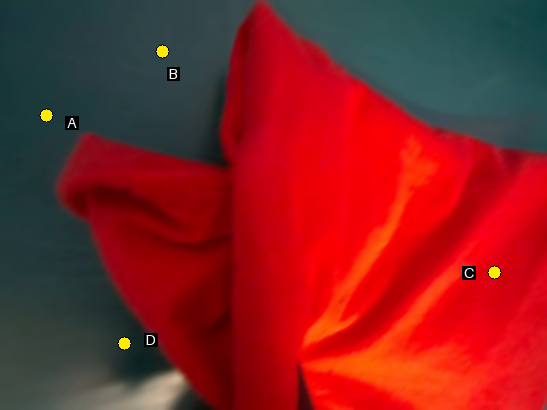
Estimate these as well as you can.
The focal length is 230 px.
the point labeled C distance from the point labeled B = 17.7 cm
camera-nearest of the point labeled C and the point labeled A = the point labeled A
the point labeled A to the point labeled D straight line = 7.3 cm
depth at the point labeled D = 8.0 cm
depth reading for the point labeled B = 7.3 cm
